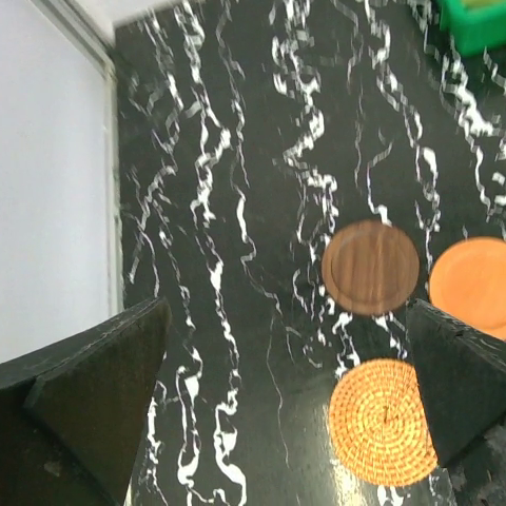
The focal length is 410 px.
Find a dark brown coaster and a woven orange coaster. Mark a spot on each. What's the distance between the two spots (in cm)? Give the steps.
Dark brown coaster: pixel (370, 266), depth ≈ 37.9 cm
Woven orange coaster: pixel (385, 421), depth ≈ 34.0 cm
Difference across the image ≈ 12.8 cm
Depth difference = 37.9 − 34.0 = 3.9 cm
Distance = √(difference across the image² + depth difference²) = √(12.8² + 3.9²) = 13.4 cm
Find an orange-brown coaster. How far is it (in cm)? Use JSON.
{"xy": [487, 287], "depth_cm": 35.0}
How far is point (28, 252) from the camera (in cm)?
38.9
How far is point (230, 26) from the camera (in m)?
0.518
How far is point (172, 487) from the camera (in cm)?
37.2
